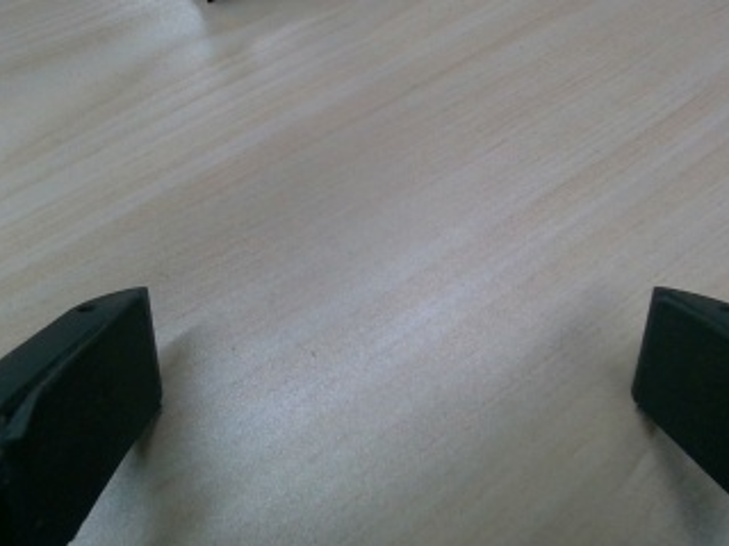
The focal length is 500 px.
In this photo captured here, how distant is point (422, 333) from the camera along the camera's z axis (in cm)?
10.9

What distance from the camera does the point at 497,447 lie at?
0.10 meters

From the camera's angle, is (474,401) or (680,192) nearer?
(474,401)

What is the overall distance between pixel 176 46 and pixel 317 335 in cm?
10.1

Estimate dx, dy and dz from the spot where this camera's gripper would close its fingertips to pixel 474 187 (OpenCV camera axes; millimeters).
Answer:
(23, -29, 13)

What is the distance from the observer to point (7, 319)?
0.11 metres

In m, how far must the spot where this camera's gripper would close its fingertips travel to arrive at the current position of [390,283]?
0.005

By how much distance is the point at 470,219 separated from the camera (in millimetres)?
122

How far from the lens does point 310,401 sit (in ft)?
0.33

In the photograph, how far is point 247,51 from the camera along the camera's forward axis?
0.14 m

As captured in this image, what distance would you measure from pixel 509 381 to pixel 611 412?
2.1 centimetres

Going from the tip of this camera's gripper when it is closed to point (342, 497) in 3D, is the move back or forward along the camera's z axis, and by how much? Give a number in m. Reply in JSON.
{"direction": "back", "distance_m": 0.020}

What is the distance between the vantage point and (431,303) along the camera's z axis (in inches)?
4.41

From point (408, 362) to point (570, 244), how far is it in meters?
0.05

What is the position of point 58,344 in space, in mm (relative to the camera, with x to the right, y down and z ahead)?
(-42, 10, 66)

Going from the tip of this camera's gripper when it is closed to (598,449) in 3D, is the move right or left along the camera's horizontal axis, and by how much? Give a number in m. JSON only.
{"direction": "right", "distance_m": 0.041}

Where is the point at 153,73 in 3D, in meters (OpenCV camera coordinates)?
(-0.061, -0.058, 0.141)

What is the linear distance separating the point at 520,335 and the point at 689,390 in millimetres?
35

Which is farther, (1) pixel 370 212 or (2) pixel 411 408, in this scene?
(1) pixel 370 212

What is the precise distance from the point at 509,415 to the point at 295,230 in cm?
6.3

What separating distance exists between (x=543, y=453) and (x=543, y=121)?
0.09 meters

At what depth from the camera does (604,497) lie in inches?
3.74

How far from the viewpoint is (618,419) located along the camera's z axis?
0.334 feet

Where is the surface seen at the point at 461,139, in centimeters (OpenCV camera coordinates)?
(2.6, -3.6, 13.3)

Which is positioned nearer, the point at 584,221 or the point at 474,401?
the point at 474,401
